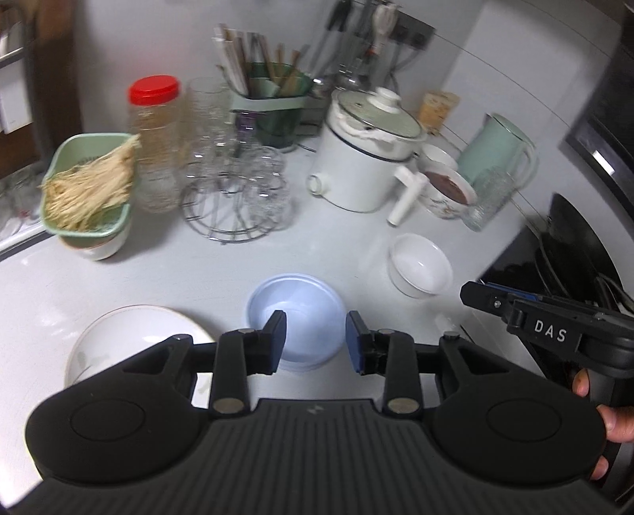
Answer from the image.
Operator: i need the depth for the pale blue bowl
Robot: approx. 38.9 cm
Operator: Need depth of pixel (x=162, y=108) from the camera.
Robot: approx. 38.8 cm
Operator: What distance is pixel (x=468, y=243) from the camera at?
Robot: approx. 62.3 cm
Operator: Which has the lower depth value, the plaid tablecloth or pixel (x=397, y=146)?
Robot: I don't see a plaid tablecloth.
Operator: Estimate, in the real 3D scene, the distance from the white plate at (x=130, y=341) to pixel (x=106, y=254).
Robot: approx. 12.4 cm
